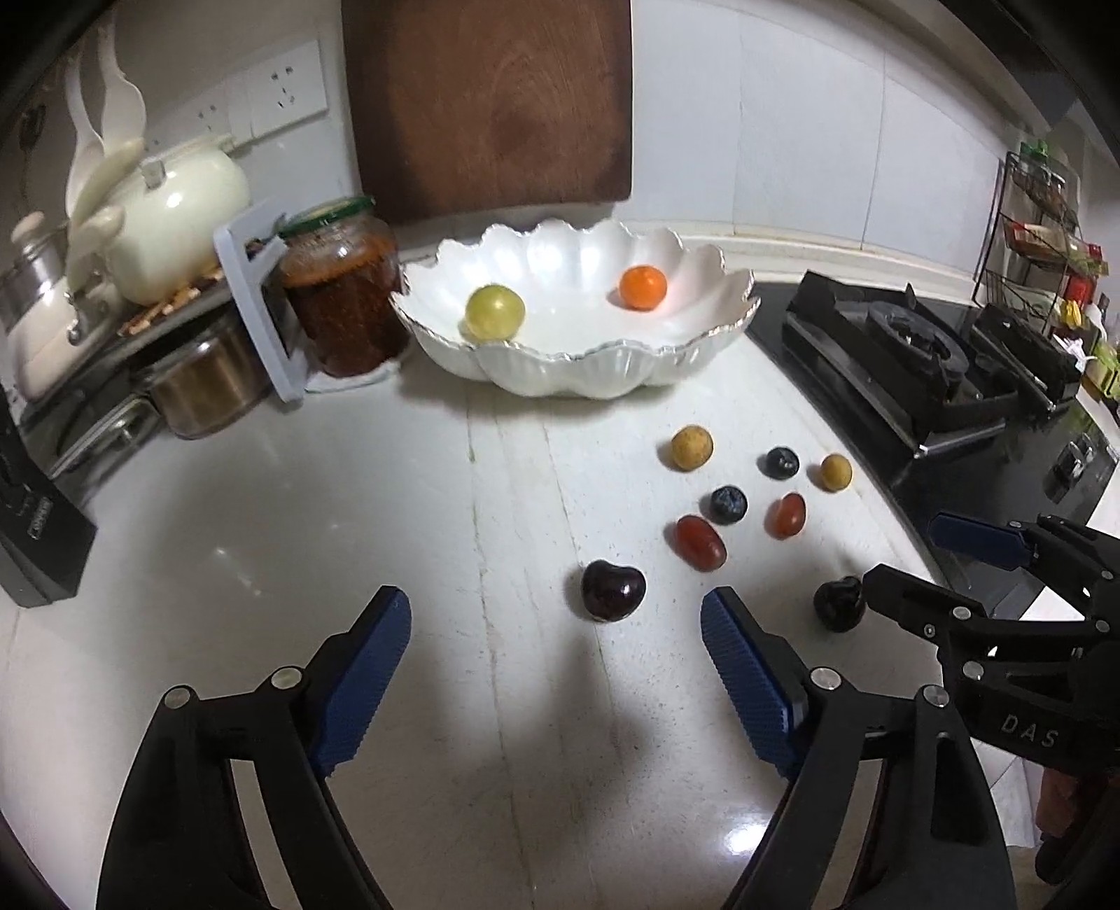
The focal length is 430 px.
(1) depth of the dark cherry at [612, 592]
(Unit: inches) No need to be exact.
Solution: around 7 inches
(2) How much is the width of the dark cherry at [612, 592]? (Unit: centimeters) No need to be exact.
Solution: around 3 centimeters
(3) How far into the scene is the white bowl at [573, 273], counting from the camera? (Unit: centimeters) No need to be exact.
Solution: around 41 centimeters
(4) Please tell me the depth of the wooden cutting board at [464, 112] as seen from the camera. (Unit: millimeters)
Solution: around 286 millimeters
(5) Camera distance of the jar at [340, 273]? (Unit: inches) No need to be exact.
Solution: around 10 inches
